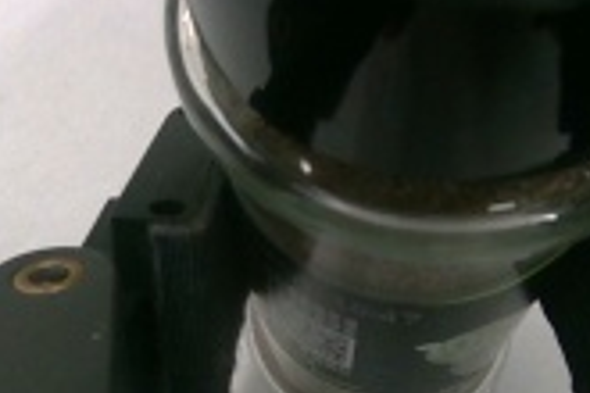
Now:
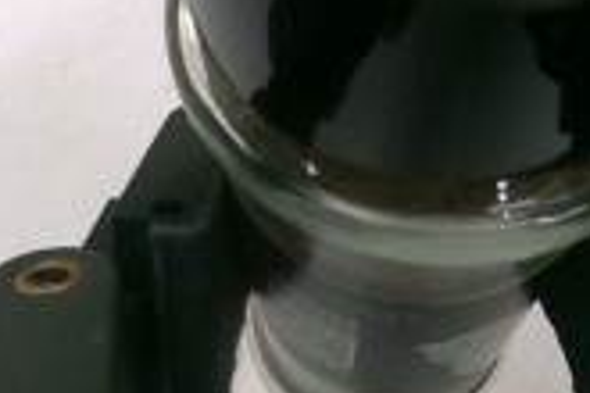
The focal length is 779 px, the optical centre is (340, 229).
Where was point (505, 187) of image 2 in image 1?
moved
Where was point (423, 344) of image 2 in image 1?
on the gripper
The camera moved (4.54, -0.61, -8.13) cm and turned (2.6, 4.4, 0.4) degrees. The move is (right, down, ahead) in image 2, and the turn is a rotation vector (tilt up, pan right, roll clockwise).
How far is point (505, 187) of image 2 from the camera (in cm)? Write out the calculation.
In image 1: it moved, so can't triangulate
Estimated depth ≈ 6.2 cm
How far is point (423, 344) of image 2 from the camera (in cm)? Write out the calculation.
In image 1: it moves with the camera, so can't triangulate
Estimated depth ≈ 8.7 cm
